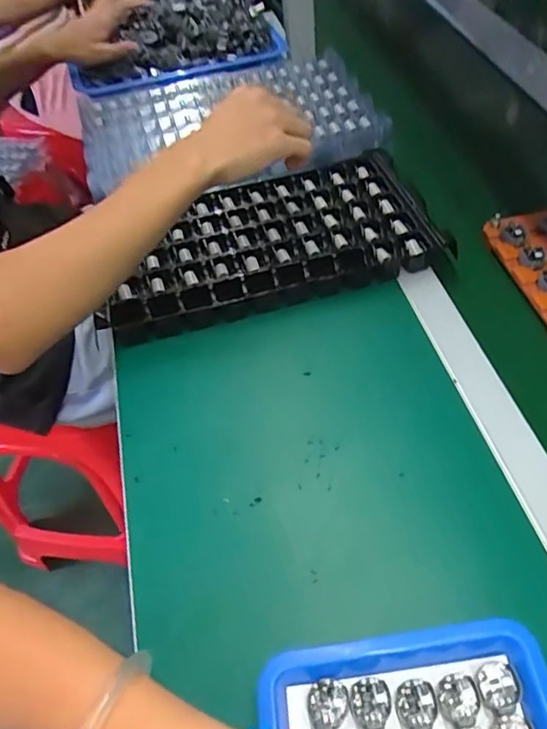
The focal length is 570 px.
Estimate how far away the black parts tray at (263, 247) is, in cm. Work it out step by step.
Edges: (112, 329), (454, 239)
Real span ≈ 38.2 cm
Span in pixels = √((454 - 112)² + (329 - 239)²) = 354 px
Depth = focal length × real span / span in pixels = 570 × 38.2 / 354 = 61.5 cm
